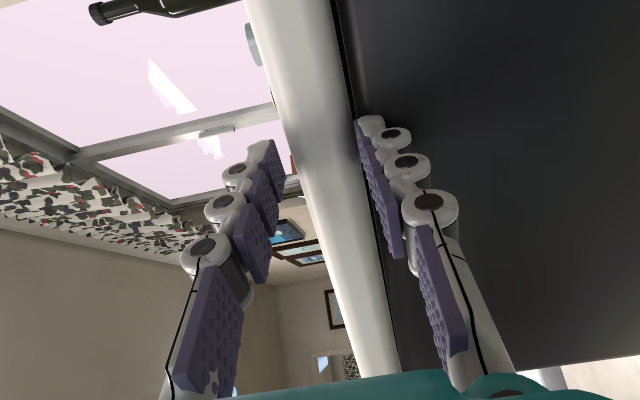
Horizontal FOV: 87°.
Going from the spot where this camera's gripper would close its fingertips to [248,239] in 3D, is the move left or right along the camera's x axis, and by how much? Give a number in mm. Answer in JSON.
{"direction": "left", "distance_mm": 22}

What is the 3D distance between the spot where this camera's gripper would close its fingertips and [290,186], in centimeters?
147.8

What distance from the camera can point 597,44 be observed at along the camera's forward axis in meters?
0.14

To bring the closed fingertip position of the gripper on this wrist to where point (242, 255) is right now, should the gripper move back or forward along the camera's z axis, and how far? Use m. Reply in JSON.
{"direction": "back", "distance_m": 0.042}

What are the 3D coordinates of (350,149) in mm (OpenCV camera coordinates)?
(15, -25, 164)

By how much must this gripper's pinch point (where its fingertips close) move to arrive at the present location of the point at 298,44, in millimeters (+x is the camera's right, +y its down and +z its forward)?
(-8, -48, -14)

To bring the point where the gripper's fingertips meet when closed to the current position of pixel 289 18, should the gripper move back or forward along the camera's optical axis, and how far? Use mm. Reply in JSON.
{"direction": "back", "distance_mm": 19}

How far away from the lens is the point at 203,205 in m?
1.68

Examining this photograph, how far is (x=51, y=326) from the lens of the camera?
4.657 ft

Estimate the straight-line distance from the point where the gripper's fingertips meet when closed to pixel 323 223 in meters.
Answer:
0.04

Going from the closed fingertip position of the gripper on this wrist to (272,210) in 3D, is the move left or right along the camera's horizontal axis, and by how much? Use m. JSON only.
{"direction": "left", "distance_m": 0.019}

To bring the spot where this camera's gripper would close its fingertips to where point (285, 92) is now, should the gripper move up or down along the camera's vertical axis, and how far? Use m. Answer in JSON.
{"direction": "up", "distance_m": 0.033}

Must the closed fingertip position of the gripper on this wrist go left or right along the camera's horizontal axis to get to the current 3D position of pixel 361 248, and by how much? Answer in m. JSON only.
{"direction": "right", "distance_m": 0.024}

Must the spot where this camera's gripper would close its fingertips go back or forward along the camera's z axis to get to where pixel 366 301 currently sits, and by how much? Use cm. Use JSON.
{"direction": "forward", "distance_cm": 7.1}

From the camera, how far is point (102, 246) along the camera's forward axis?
1724 mm

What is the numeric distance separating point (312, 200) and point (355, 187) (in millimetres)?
24

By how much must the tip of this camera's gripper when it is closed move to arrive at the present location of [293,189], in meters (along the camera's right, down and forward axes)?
(-0.127, -0.037, 1.477)

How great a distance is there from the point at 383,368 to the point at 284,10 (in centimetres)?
25.1

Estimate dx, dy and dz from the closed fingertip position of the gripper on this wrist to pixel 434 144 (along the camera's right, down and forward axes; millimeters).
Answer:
(56, -13, 16)
